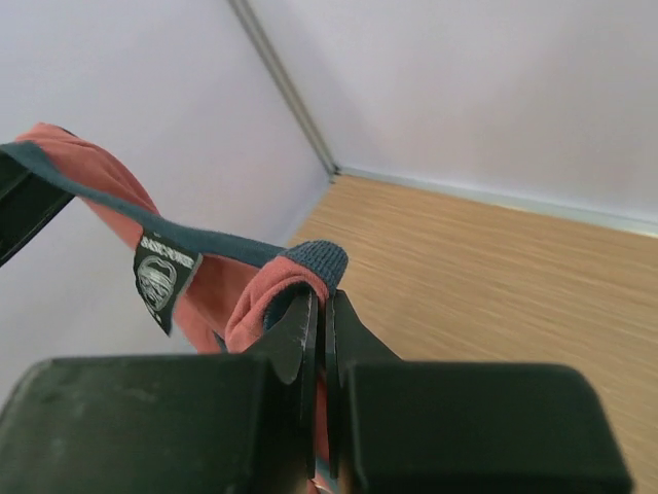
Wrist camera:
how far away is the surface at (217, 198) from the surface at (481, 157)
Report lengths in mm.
538mm
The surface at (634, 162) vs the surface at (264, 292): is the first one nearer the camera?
no
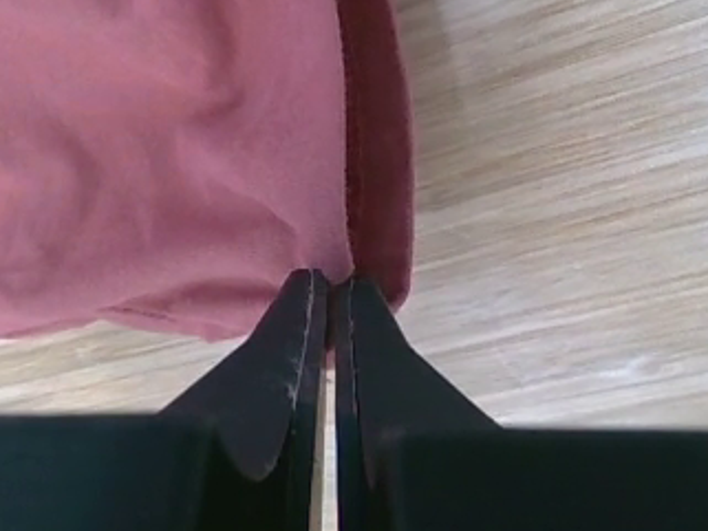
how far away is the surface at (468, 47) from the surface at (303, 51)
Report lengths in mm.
38mm
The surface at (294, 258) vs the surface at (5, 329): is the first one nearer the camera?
yes
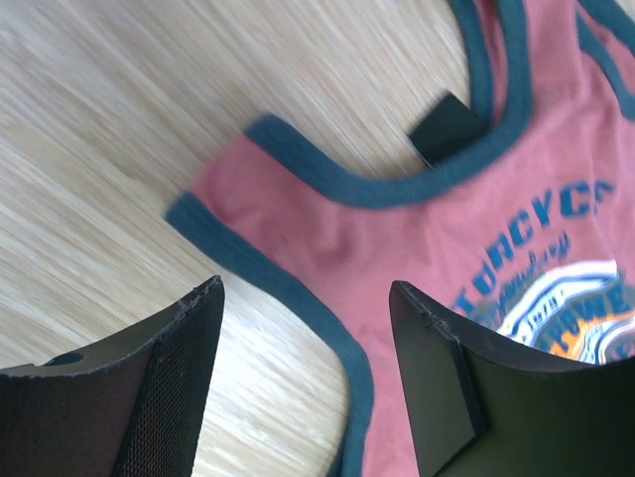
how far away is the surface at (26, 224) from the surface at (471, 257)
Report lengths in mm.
254mm
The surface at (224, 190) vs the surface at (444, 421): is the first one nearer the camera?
no
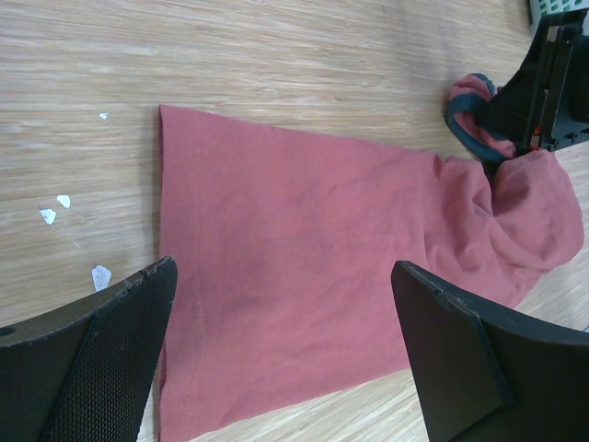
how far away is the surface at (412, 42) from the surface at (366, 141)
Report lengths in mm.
136mm
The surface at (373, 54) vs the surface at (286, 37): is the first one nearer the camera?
no
